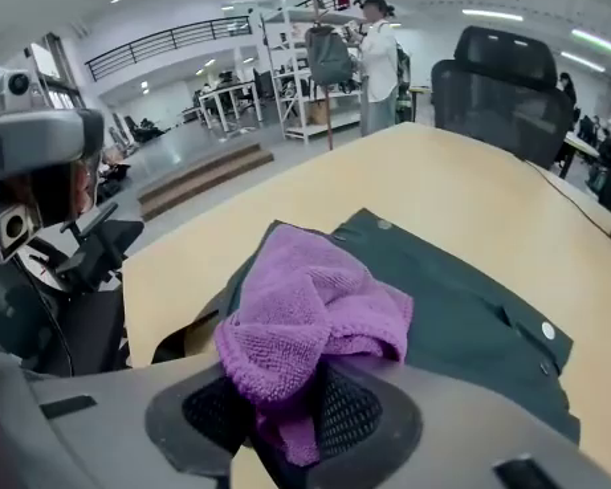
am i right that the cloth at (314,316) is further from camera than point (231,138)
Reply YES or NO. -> NO
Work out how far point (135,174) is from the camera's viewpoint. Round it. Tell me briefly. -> From the viewpoint of this photo, point (135,174) is 2.88 metres away.
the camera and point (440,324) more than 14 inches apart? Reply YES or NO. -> NO
